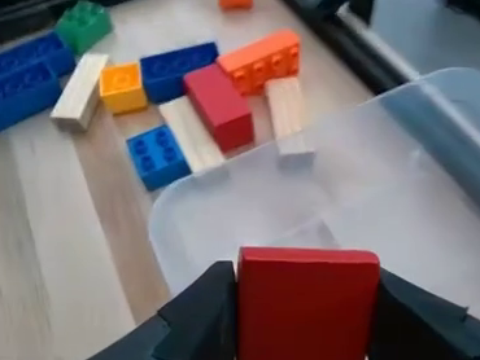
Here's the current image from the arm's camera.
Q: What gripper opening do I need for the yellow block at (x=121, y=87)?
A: roughly 0.032 meters
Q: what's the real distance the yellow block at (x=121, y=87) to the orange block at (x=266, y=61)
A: 0.114 meters
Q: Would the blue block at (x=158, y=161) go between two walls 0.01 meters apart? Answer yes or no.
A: No
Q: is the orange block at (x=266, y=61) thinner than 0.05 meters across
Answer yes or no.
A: Yes
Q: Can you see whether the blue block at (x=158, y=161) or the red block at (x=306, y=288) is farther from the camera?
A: The blue block is deeper.
